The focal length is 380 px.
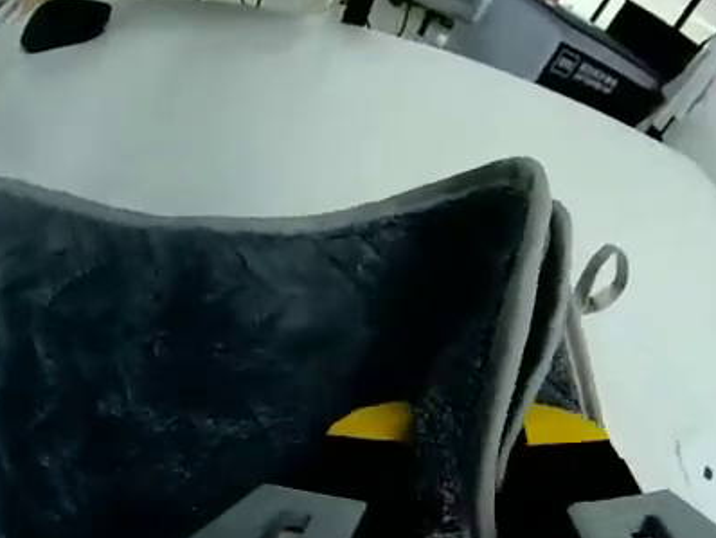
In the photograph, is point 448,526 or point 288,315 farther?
point 288,315

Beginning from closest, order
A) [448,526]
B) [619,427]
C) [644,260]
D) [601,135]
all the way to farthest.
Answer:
[448,526], [619,427], [644,260], [601,135]

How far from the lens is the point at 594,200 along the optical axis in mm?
273

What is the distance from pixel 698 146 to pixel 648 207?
6.988ft

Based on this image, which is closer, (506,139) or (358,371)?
(358,371)

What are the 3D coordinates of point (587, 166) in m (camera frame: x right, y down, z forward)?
(0.220, -0.099, 0.311)

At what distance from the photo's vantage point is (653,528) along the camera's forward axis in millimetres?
42

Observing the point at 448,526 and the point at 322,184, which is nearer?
the point at 448,526

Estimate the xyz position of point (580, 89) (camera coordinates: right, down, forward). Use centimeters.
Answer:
(115.4, -97.1, 162.0)

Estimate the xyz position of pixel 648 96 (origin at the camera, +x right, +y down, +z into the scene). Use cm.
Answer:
(166.7, -101.9, 158.8)

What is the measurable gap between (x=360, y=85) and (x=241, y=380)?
0.785ft

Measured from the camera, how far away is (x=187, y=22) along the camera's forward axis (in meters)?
0.269

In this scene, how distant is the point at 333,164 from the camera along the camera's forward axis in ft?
0.676

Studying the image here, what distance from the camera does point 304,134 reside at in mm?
216

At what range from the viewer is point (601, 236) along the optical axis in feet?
0.797

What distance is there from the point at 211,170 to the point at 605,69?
2152mm

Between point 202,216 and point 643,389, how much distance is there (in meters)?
0.237

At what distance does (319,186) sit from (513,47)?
2099mm

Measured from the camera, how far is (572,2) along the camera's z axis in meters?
3.086

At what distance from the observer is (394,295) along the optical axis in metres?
0.120

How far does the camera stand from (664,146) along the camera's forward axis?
51.6 cm

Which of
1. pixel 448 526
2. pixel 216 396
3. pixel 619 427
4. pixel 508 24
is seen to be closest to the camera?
pixel 448 526

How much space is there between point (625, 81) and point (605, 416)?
7.329 feet
